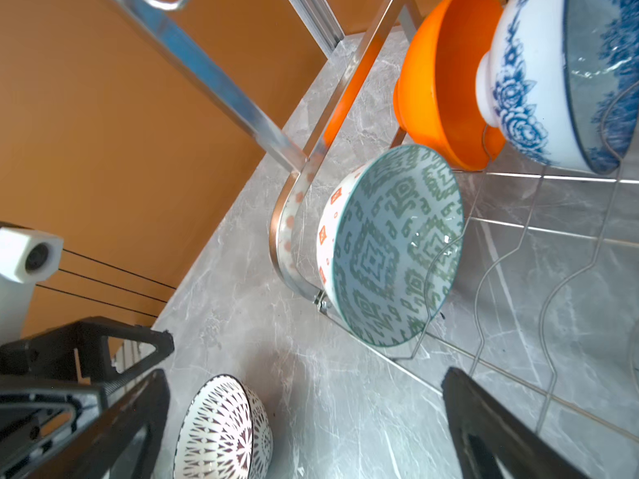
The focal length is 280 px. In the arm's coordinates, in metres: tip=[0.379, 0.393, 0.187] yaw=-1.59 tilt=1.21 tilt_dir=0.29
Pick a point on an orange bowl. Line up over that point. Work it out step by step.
Orange bowl: pixel (432, 79)
Where the gripper would land: (447, 413)
Offset right in the picture ~ 0.075 m (as if seen from straight overhead; perspective puts the point's pixel left of the landing spot)
Offset up in the picture ~ 0.146 m
Picture right, in the arm's axes = (cos(yaw), sin(yaw)) = (cos(-1.59), sin(-1.59)) = (-0.019, -1.000)
Picture up, in the arm's axes = (-sin(yaw), cos(yaw)) = (1.000, -0.019)
Move = offset right * picture right + offset up * picture up = 0.075 * (-0.019, -1.000) + 0.146 * (1.000, -0.019) = (0.145, -0.078) m
New position = tip + move = (0.379, 0.393) + (0.145, -0.078) = (0.524, 0.315) m
Distance to move = sqrt(0.145**2 + (-0.078)**2) = 0.165 m
Lined up before moving (within 0.02 m)? 0.165 >= 0.02, so no
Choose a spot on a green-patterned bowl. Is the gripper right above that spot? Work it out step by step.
Green-patterned bowl: pixel (393, 246)
Where the gripper would land: (447, 413)
Offset right in the picture ~ 0.006 m (as if seen from straight overhead; perspective puts the point's pixel left of the landing spot)
Offset up in the picture ~ 0.104 m
Picture right, in the arm's axes = (cos(yaw), sin(yaw)) = (cos(-1.59), sin(-1.59)) = (-0.019, -1.000)
Picture up, in the arm's axes = (-sin(yaw), cos(yaw)) = (1.000, -0.019)
Move = offset right * picture right + offset up * picture up = 0.006 * (-0.019, -1.000) + 0.104 * (1.000, -0.019) = (0.104, -0.008) m
New position = tip + move = (0.379, 0.393) + (0.104, -0.008) = (0.483, 0.385) m
Distance to move = sqrt(0.104**2 + (-0.008)**2) = 0.104 m
Lined up (within 0.02 m)? 0.104 >= 0.02, so no
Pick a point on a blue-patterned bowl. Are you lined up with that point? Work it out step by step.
Blue-patterned bowl: pixel (552, 79)
Where the gripper would land: (447, 413)
Offset right in the picture ~ 0.115 m
Offset up in the picture ~ 0.106 m
Picture right, in the arm's axes = (cos(yaw), sin(yaw)) = (cos(-1.59), sin(-1.59)) = (-0.019, -1.000)
Picture up, in the arm's axes = (-sin(yaw), cos(yaw)) = (1.000, -0.019)
Move = offset right * picture right + offset up * picture up = 0.115 * (-0.019, -1.000) + 0.106 * (1.000, -0.019) = (0.104, -0.117) m
New position = tip + move = (0.379, 0.393) + (0.104, -0.117) = (0.483, 0.276) m
Distance to move = sqrt(0.104**2 + (-0.117)**2) = 0.157 m
Lined up (within 0.02 m)? 0.157 >= 0.02, so no
